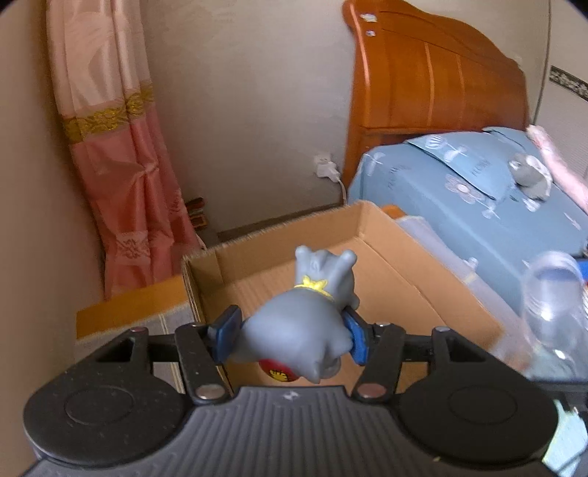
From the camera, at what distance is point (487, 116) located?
3.652 ft

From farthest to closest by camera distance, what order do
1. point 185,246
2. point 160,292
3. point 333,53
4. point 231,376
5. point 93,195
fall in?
point 333,53
point 185,246
point 93,195
point 160,292
point 231,376

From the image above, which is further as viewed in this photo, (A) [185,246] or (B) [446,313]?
(A) [185,246]

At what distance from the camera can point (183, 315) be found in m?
0.302

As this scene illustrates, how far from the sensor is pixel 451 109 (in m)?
0.989

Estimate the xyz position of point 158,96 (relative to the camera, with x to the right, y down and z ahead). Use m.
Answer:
(-0.410, -0.469, 0.692)

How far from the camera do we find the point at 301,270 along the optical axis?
149mm

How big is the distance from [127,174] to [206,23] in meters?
0.539

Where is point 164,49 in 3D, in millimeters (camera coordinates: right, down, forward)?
(-380, -595, 604)

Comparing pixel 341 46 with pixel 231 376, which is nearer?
pixel 231 376

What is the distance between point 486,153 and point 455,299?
0.919m

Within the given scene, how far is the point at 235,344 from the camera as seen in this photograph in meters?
0.125

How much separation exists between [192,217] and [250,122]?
1.290 ft

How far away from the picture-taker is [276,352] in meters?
0.116

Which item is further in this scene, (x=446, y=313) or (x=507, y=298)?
(x=507, y=298)

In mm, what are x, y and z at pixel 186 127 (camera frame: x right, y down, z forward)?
(-343, -393, 802)

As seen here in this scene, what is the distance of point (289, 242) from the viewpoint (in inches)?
13.11

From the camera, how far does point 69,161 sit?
455mm

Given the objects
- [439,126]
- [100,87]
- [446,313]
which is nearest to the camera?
[446,313]

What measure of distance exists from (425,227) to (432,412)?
0.450 meters

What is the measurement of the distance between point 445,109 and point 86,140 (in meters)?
1.298

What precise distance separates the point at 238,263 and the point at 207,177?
735 millimetres

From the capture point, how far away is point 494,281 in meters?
0.560
